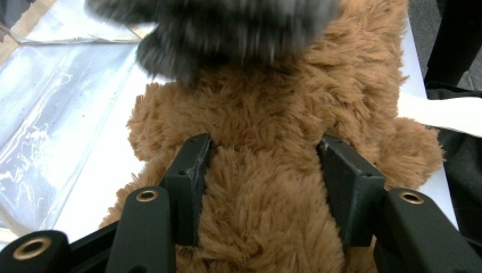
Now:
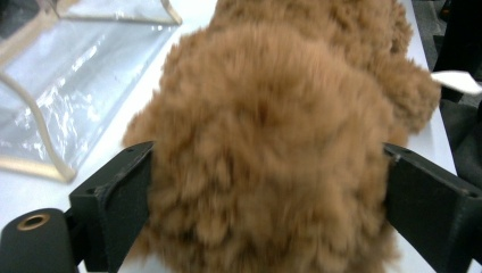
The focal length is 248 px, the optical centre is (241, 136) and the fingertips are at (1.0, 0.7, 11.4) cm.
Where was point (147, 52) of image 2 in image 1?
[115, 80]
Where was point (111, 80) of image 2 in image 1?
[80, 117]
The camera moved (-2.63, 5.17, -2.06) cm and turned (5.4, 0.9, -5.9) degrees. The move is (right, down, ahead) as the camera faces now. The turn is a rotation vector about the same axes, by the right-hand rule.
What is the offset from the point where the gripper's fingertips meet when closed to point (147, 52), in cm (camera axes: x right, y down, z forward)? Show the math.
Match in image 1: (115, 80)
Lens distortion: small
Without the rotation = (115, 80) rotated by (-5.4, -0.9, 5.9) degrees = (118, 91)
Shift in y = 91 - 52 = 39 px
Pixels from centre = 91 - 136 = -45 px
Depth = (focal length * move down - pixels from centre * move ahead) / shift = (248 * 5.17 - (-45) * (-2.06)) / 39 = (1282.16 - 92.7) / 39 = 1189.46 / 39 = 30.5 cm
Right of the camera = (x - centre x) * depth / focal length = (147 - 241) * 30.5 / 248 = -11.6 cm
Down from the camera = (y - centre y) * depth / focal length = (52 - 136) * 30.5 / 248 = -10.3 cm
Offset = (right, down, depth) - fingertips = (-11.6, -10.3, 30.5) - (1.0, 0.7, 11.4) = (-12.6, -11.0, 19.1) cm
Between the fingers? no
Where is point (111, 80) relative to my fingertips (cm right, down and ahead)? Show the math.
Match in image 1: (80, 117)
Lens distortion: small
Without the rotation = (80, 117) rotated by (-5.4, -0.9, 5.9) degrees = (77, 124)
Shift in y = 124 - 80 = 44 px
Pixels from centre = 124 - 136 = -12 px
Depth = (focal length * move down - pixels from centre * move ahead) / shift = (248 * 5.17 - (-12) * (-2.06)) / 44 = (1282.16 - 24.72) / 44 = 1257.44 / 44 = 28.6 cm
Right of the camera = (x - centre x) * depth / focal length = (111 - 241) * 28.6 / 248 = -15.0 cm
Down from the camera = (y - centre y) * depth / focal length = (80 - 136) * 28.6 / 248 = -6.5 cm
Offset = (right, down, depth) - fingertips = (-15.0, -6.5, 28.6) - (1.0, 0.7, 11.4) = (-16.0, -7.2, 17.2) cm
Between the fingers? no
